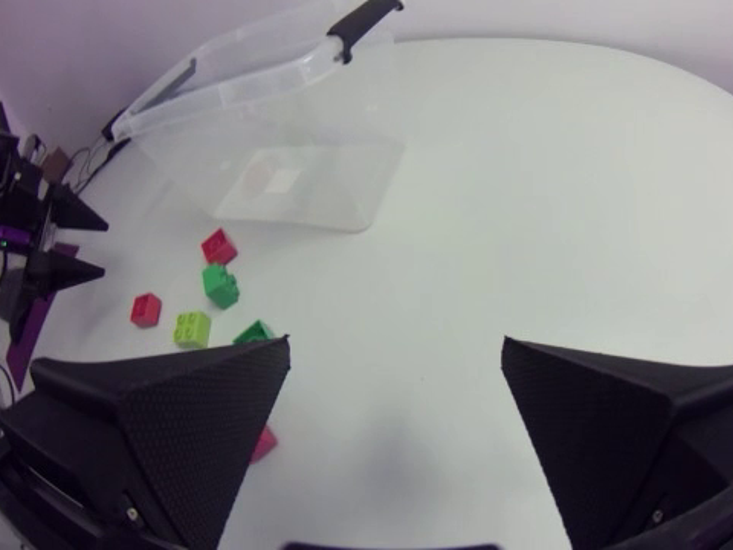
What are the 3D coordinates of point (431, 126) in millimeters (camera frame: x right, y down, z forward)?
(76, -179, 386)

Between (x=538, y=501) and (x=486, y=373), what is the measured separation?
0.099 m

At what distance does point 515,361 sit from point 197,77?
18.33 inches

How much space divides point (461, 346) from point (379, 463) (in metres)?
0.102

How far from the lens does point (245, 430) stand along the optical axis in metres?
0.077

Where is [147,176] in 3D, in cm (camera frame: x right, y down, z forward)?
(-45.1, -19.1, 58.6)

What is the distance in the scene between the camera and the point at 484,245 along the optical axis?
0.278 meters

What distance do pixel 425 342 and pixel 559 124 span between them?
0.297m

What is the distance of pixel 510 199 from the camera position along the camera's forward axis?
0.295 m

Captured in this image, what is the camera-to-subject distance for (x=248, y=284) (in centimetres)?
33.4

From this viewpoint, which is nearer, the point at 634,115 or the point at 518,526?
the point at 518,526

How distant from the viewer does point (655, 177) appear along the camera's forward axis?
0.832 ft

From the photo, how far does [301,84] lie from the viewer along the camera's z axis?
6.74 inches

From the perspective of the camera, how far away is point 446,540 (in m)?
0.170

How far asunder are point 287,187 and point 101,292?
39.0cm

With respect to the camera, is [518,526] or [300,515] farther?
[300,515]

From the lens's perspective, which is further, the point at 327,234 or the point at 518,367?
the point at 327,234

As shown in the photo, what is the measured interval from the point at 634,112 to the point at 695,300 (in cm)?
27.3

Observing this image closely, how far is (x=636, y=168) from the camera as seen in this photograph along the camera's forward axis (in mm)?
267

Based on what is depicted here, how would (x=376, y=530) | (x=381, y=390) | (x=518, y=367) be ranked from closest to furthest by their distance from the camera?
(x=518, y=367) → (x=376, y=530) → (x=381, y=390)

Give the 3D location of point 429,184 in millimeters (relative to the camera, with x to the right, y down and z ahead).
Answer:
(62, -91, 334)

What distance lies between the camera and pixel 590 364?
0.058m

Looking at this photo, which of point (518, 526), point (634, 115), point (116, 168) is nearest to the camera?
point (518, 526)
